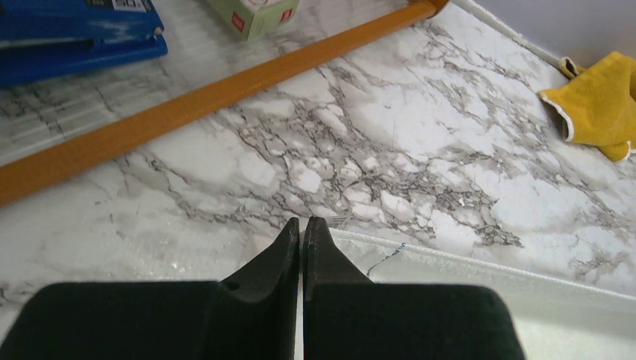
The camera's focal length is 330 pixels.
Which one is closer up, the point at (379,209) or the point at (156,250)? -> point at (156,250)
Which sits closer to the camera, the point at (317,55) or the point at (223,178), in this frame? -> point at (223,178)
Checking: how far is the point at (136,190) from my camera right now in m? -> 0.225
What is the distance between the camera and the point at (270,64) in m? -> 0.278
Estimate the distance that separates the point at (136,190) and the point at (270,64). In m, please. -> 0.147
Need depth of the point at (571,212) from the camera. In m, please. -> 0.411
